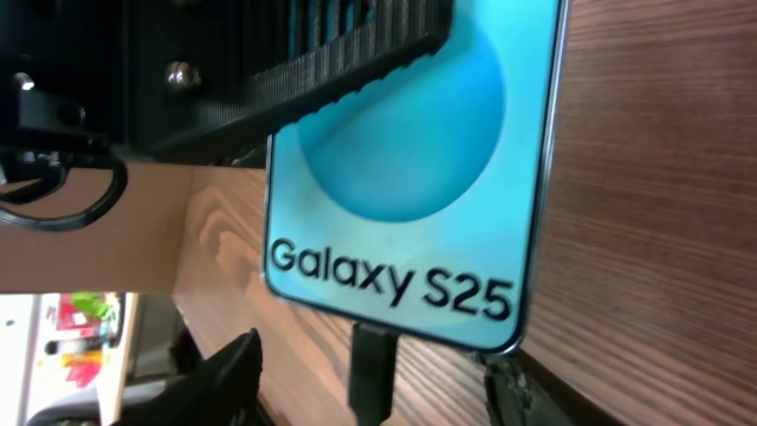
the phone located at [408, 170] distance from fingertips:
4.5 cm.
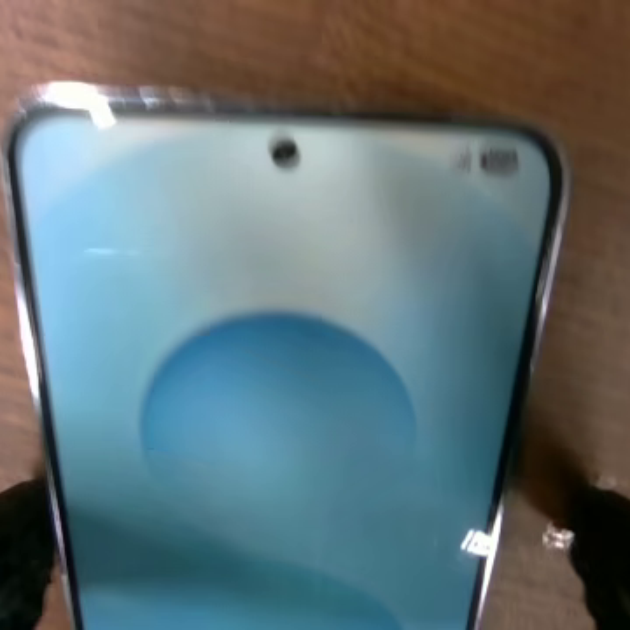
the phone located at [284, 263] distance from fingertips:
4.6 cm.
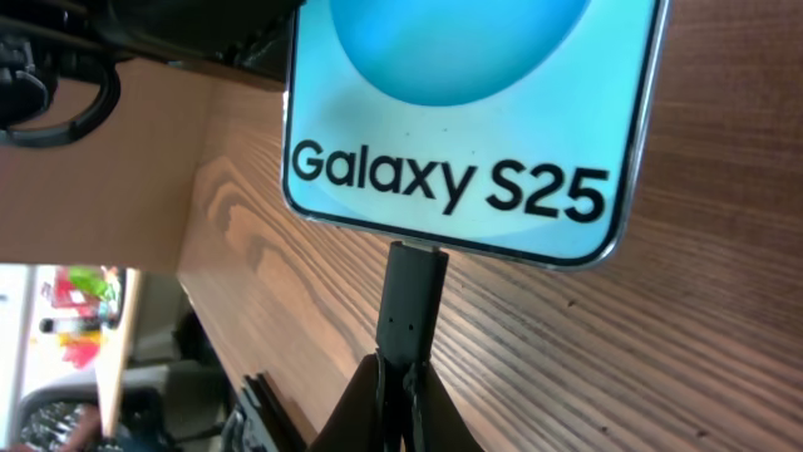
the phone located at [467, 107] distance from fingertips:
6.1 cm.
